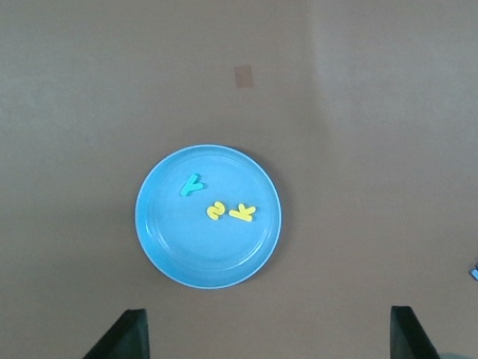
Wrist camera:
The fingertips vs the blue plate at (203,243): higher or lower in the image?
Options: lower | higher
lower
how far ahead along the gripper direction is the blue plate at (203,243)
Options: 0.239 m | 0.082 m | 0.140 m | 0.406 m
0.406 m
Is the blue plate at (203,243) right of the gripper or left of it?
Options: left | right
left
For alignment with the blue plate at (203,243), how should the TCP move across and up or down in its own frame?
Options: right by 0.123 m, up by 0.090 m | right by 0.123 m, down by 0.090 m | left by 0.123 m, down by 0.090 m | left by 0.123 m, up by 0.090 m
left by 0.123 m, down by 0.090 m
